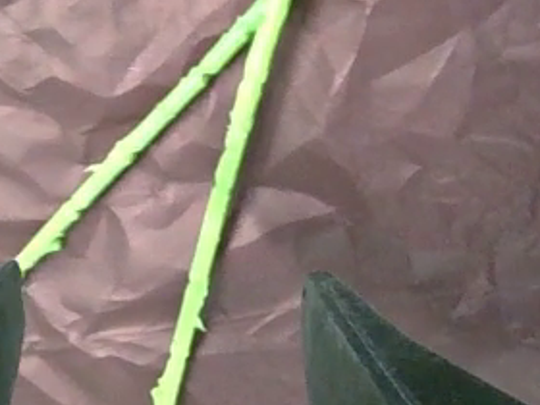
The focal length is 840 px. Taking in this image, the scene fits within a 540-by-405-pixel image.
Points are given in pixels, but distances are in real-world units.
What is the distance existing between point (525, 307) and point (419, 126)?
4.9cm

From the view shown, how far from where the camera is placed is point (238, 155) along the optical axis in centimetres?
19.5

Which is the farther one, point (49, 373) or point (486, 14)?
point (49, 373)

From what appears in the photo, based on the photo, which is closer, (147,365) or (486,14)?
(486,14)

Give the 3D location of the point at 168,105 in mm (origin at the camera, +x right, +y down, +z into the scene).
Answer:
(-24, -23, 193)

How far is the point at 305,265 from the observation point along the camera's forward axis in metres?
0.20

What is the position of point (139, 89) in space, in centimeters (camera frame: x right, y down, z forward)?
(-3.1, -2.7, 19.7)

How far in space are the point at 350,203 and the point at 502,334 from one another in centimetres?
4.7

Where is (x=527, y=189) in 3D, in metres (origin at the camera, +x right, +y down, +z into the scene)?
(0.056, -0.003, 0.189)

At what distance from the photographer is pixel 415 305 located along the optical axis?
0.20m

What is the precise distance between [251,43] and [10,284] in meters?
0.08

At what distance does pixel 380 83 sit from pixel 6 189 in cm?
9.8

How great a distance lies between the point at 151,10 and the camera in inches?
7.49

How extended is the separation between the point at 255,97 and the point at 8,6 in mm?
63

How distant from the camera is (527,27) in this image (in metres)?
0.18

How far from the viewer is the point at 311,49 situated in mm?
187

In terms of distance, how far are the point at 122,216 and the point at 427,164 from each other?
0.07 m

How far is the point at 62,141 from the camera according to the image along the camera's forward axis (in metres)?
0.20

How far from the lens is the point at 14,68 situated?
7.85 inches

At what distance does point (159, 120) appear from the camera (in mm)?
194
